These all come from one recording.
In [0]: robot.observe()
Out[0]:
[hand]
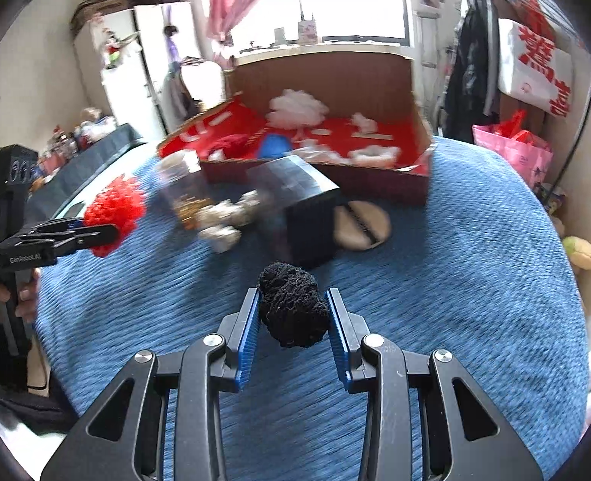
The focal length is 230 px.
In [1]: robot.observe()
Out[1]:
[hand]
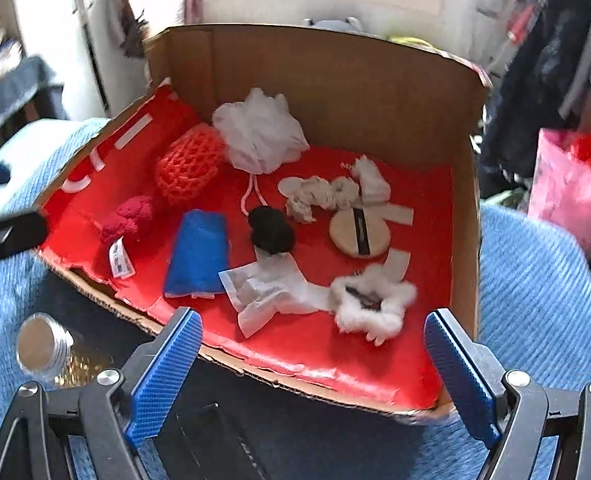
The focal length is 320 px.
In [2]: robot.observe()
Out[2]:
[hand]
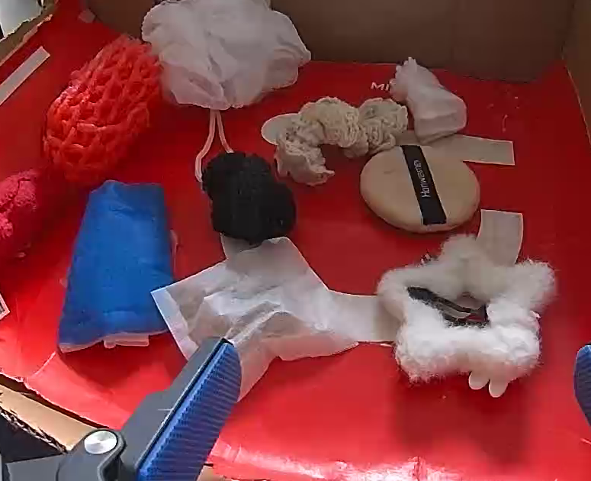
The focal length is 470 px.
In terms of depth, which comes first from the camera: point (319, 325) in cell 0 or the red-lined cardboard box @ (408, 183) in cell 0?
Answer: Point (319, 325) in cell 0 is closest.
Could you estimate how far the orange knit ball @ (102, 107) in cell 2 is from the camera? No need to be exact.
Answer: It's roughly 21 cm from the lens.
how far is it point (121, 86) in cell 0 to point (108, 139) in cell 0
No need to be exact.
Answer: The distance is about 49 cm.
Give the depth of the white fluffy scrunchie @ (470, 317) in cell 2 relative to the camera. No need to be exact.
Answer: 15 cm from the camera.
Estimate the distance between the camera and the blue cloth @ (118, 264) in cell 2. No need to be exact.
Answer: Maybe 18 cm.
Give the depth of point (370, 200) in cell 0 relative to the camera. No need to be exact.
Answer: Estimated at 23 cm.
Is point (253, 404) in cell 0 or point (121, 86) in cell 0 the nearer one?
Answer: The closer one is point (253, 404) in cell 0.
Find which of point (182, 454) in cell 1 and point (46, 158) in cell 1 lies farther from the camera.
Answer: That would be point (46, 158) in cell 1.
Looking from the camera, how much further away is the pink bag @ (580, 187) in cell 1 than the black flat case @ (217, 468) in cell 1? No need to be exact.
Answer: Roughly 37 cm farther from the camera.
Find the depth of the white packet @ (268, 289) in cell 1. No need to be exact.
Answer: 22 cm or so.
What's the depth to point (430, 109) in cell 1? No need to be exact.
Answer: Roughly 27 cm.
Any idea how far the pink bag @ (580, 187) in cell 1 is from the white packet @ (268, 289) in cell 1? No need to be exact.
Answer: About 73 cm.
